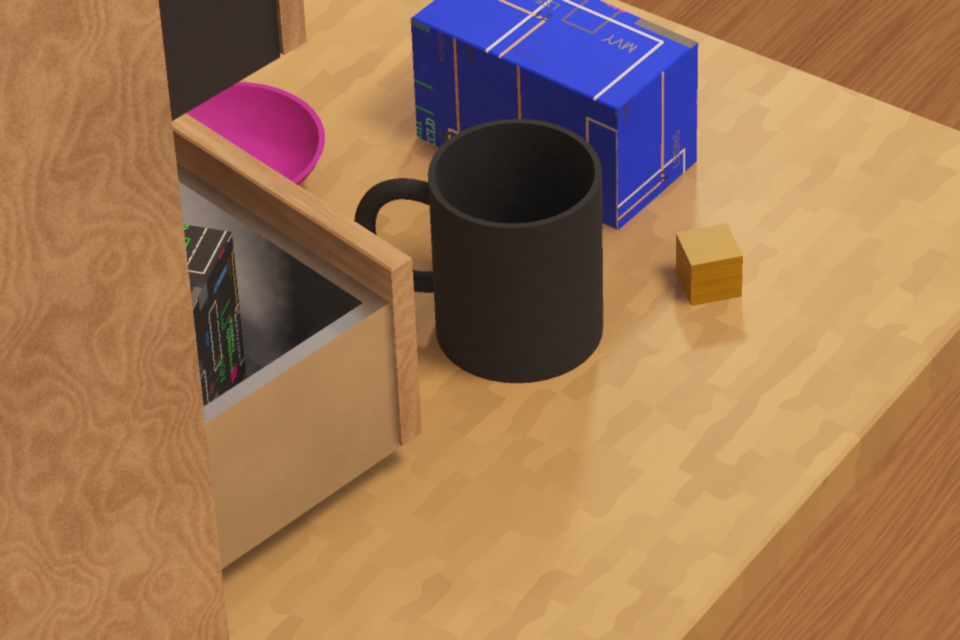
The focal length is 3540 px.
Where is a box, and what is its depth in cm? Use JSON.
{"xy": [564, 84], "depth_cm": 164.9}
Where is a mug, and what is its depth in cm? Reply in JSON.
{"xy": [507, 272], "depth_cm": 156.0}
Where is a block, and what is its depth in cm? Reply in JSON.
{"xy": [709, 264], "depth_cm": 162.6}
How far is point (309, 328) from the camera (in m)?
1.541
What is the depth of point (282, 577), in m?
1.514
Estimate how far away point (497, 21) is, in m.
1.688
